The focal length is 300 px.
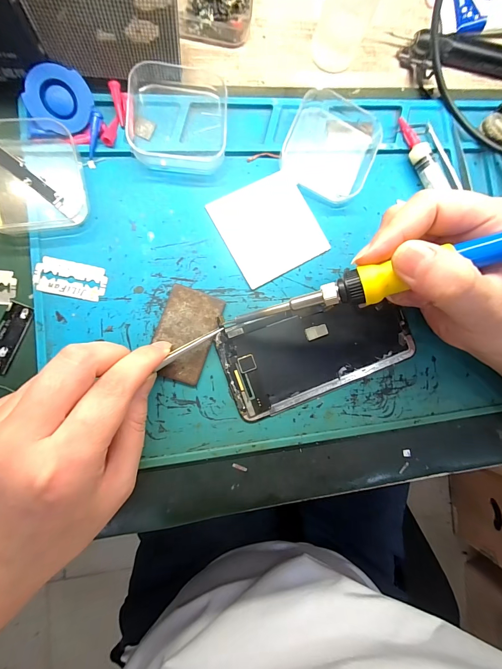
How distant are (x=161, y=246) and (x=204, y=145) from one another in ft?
0.255

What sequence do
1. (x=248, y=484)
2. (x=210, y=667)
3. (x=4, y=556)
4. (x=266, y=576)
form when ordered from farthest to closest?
(x=266, y=576)
(x=210, y=667)
(x=248, y=484)
(x=4, y=556)

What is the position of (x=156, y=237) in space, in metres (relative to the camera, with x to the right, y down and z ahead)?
(-0.065, -0.066, 0.202)

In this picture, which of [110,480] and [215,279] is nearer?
[110,480]

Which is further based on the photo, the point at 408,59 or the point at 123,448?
the point at 408,59

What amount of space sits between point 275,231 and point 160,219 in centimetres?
8.1

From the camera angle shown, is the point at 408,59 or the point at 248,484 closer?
the point at 248,484

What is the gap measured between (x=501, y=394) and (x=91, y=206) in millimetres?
326

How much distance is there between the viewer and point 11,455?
0.123 m

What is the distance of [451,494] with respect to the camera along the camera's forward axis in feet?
3.384

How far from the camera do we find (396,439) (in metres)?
0.217

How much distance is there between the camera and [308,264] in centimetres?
21.5

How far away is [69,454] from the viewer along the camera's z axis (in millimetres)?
127

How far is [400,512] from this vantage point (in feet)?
1.588

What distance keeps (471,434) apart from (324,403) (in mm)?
121

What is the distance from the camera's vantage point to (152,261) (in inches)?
7.87

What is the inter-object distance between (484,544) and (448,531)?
4.49 inches

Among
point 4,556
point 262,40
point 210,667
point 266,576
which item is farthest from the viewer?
point 266,576

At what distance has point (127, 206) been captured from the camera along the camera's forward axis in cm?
19.9

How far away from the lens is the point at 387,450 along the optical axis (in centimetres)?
21.6

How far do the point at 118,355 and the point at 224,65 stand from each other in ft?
0.743

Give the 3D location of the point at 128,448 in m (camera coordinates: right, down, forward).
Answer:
(-0.068, 0.063, 0.164)

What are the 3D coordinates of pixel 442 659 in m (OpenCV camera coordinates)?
(0.142, 0.241, 0.219)
